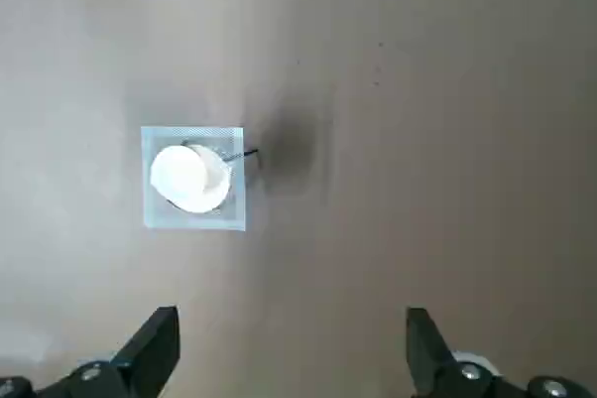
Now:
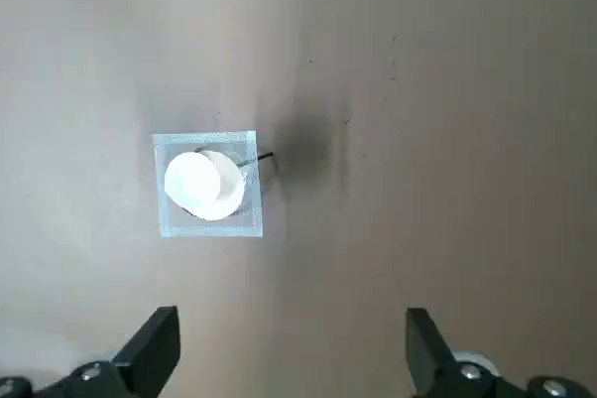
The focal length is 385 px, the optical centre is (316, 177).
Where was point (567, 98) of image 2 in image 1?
[541, 106]
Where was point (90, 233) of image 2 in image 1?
[73, 223]
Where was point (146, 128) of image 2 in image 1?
[132, 122]
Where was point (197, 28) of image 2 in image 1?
[187, 23]
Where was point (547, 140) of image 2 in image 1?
[522, 145]
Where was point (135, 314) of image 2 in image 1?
[116, 304]
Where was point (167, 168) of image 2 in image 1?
[153, 160]
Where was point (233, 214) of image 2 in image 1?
[217, 208]
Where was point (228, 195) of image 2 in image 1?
[213, 188]
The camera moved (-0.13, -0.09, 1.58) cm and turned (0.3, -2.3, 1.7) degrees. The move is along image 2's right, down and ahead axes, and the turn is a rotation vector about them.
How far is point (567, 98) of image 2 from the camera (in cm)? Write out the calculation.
In image 1: (541, 106)
Lens distortion: small
Without the rotation = (541, 106) rotated by (-0.3, 2.3, -1.7) degrees = (560, 99)
Parallax in x = 560 - 567 = -7 px, too small to triangulate
Depth by eye ≈ 53.5 cm
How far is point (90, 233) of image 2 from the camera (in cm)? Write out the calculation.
In image 1: (73, 223)
Lens distortion: small
Without the rotation = (73, 223) rotated by (-0.3, 2.3, -1.7) degrees = (95, 231)
Parallax in x = 95 - 90 = 5 px, too small to triangulate
Depth by eye ≈ 61.6 cm
